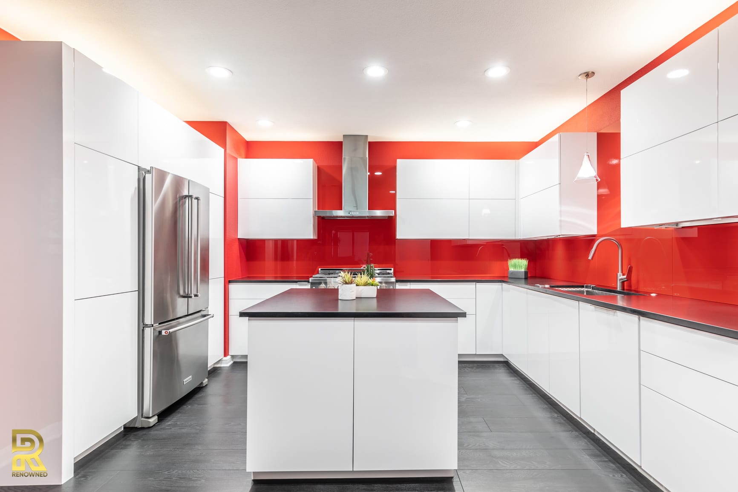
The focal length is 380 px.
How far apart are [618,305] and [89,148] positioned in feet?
10.3

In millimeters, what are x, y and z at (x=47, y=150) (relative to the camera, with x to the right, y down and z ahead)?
(-1673, -500, 1984)

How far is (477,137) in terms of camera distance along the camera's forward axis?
187 inches

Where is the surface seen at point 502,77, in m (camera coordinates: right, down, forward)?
(1.07, -1.36, 3.07)

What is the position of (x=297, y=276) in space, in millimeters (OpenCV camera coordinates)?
(-915, 386, 4855)

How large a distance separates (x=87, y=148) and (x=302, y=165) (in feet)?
8.36

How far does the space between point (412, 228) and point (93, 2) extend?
3.43m

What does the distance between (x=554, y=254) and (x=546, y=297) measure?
1494 mm

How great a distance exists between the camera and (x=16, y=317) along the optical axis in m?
1.97

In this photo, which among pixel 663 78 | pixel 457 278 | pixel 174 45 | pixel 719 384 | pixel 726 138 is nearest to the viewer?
pixel 719 384

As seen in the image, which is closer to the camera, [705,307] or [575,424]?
[705,307]

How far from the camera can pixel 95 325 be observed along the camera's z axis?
2236mm

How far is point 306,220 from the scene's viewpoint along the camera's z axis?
4562 mm

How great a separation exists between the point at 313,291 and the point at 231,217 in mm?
1869

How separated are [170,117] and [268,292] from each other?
2.03 metres

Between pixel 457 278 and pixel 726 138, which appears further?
pixel 457 278

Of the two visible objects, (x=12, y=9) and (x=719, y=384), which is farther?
(x=12, y=9)

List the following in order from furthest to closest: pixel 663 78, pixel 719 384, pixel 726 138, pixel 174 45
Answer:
pixel 174 45 > pixel 663 78 > pixel 726 138 > pixel 719 384

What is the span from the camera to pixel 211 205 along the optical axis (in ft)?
12.5

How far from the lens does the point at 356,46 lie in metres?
2.61

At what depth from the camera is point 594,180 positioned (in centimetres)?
333

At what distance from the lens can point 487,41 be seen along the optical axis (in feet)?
8.29

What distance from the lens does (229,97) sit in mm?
3504
